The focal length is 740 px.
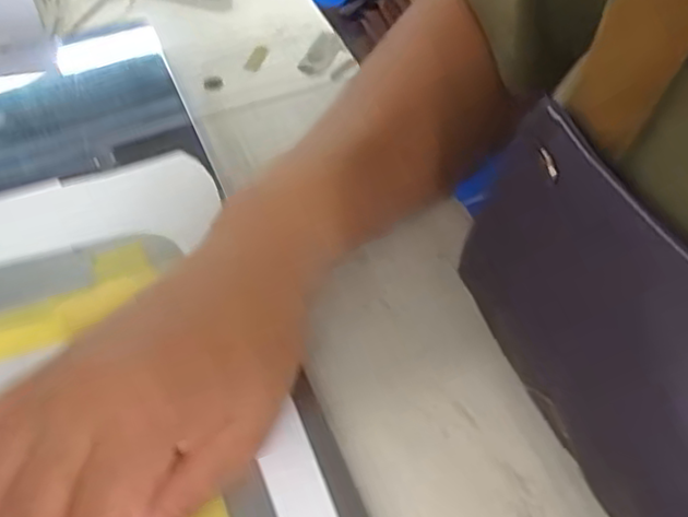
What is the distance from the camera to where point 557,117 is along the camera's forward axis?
8.69 inches

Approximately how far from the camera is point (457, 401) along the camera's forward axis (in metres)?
0.31

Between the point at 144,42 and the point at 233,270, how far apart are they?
0.23 metres

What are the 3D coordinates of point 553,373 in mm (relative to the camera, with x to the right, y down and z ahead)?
(69, 38, 251)

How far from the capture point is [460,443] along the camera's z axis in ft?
1.00

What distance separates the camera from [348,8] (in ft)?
2.40

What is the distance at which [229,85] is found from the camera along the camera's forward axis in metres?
0.45

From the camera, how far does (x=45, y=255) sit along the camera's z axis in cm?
34.3

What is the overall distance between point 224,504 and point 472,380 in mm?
115

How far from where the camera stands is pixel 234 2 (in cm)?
50.8

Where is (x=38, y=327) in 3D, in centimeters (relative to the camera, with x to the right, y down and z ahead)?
(-13.2, 2.9, 31.3)

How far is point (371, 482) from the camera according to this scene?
0.30 m

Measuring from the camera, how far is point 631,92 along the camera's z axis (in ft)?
0.68

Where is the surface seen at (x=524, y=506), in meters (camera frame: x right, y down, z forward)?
(0.068, 0.094, 0.288)
